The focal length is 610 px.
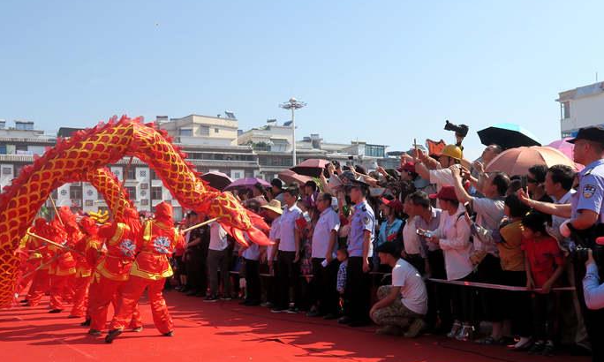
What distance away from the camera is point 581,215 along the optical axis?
14.9 ft

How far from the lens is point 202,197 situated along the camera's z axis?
746 cm

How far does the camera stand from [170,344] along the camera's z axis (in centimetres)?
619

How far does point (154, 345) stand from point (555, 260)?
396 cm

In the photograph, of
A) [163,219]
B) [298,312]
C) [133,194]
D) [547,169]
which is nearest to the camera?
[547,169]

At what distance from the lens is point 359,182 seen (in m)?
7.78

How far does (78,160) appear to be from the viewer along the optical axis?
724 centimetres

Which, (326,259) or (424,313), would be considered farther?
(326,259)

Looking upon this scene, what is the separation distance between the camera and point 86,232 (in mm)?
7863

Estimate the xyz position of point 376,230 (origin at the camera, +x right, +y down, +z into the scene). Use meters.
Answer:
(0.98, 0.65, 8.14)

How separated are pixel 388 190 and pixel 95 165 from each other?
12.3 ft

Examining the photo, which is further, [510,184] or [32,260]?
[32,260]

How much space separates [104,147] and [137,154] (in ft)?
1.32

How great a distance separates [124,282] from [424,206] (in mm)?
3417

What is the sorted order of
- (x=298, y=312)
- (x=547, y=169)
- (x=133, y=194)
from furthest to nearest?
(x=133, y=194)
(x=298, y=312)
(x=547, y=169)

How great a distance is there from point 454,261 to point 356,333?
139 cm

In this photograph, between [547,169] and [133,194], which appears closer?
[547,169]

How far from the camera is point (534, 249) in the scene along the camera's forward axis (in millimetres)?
5637

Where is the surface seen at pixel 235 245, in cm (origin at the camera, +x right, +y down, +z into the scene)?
(-113, 110, 1025)

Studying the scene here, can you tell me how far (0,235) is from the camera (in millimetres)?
7201

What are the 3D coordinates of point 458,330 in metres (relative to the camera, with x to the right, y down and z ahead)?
(1.65, 1.58, 6.45)

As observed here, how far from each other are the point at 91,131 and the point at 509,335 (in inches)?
207

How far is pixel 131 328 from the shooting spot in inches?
279
